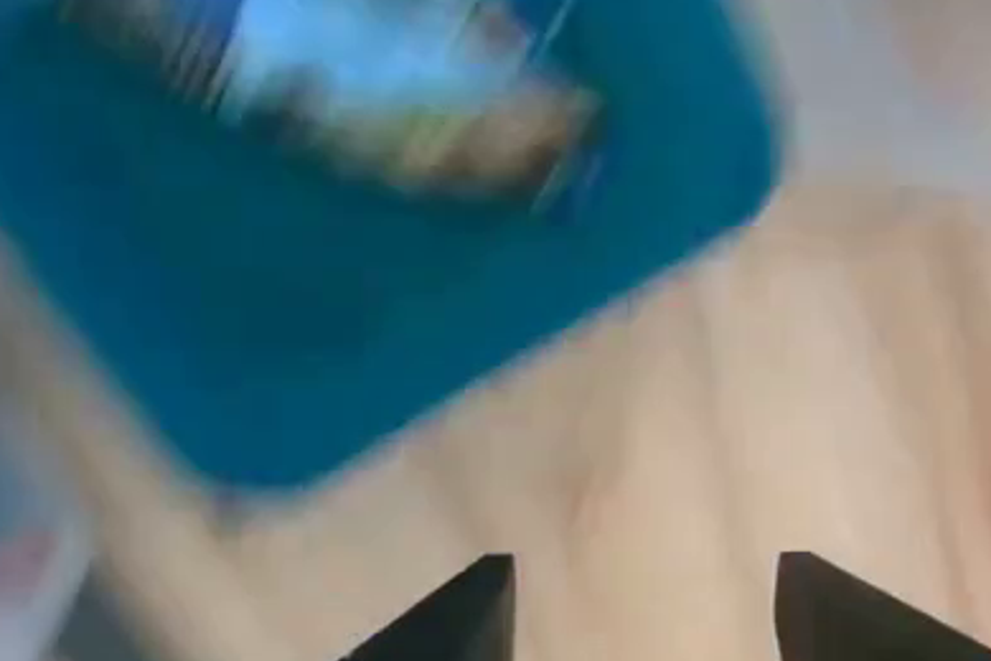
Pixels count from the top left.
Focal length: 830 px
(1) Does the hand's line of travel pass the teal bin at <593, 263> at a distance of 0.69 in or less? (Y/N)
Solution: N
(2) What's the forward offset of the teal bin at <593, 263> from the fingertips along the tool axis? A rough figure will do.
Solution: 0.08 m
